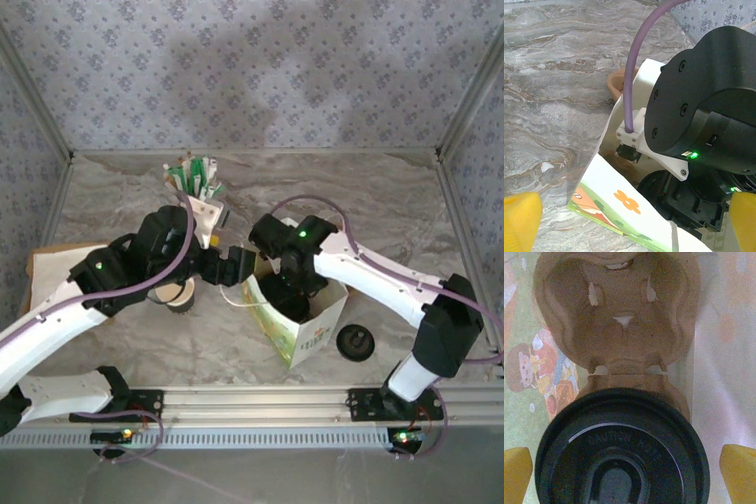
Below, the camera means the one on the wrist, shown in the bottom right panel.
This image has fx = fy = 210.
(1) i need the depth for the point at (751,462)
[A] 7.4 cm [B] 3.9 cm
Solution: [A] 7.4 cm
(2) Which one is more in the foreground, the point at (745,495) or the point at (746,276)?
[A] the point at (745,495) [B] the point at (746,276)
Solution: [A] the point at (745,495)
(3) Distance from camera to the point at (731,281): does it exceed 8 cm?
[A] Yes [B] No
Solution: [A] Yes
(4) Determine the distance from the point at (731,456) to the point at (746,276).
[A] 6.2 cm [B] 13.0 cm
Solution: [B] 13.0 cm
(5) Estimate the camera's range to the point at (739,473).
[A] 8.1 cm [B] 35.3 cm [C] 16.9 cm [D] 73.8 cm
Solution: [A] 8.1 cm
